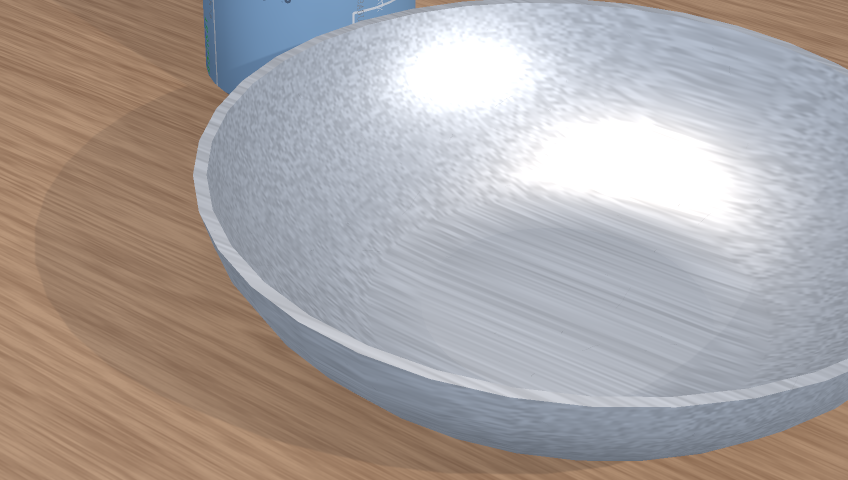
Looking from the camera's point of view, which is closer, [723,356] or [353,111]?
[723,356]

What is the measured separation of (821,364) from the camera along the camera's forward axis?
35.4cm

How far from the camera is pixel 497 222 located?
41.6 cm

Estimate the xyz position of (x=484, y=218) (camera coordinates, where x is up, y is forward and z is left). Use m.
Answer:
(0.006, 0.417, -0.016)

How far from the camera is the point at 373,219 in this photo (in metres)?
0.406

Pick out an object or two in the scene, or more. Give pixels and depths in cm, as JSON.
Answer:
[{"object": "bowl", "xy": [547, 223], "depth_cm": 41.6}]

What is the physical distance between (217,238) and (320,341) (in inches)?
1.53

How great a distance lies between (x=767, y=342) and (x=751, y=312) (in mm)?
12

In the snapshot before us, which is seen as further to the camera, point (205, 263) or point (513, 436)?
point (205, 263)

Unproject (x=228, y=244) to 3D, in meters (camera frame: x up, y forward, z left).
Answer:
(-0.001, 0.330, 0.041)

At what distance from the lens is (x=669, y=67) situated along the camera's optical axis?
0.432 m

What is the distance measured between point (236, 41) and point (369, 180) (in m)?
0.071

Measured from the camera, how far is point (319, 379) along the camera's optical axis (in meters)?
0.366

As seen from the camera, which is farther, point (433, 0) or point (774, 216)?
point (433, 0)

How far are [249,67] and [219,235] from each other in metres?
0.132

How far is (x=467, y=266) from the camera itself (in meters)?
0.399

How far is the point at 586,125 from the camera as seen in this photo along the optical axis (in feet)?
1.424

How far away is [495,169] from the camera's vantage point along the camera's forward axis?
42.8 cm
